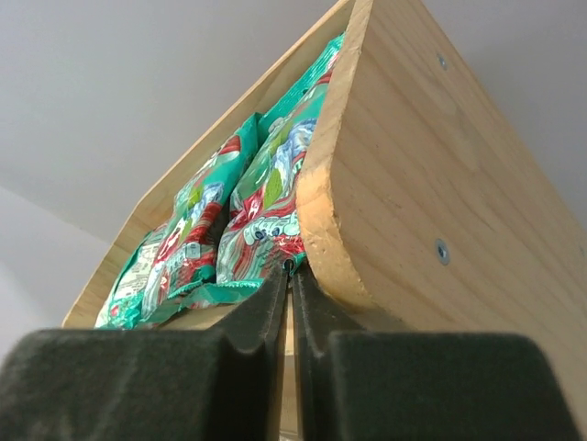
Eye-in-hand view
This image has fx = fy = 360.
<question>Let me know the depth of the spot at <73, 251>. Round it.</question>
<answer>about 89 cm</answer>
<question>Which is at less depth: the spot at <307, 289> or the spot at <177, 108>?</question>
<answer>the spot at <307, 289></answer>
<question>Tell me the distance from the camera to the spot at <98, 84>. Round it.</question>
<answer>about 47 cm</answer>
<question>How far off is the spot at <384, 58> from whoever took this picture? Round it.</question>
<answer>about 15 cm</answer>
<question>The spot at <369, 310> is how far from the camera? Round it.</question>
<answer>about 10 cm</answer>
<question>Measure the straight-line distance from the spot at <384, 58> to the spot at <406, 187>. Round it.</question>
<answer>about 6 cm</answer>
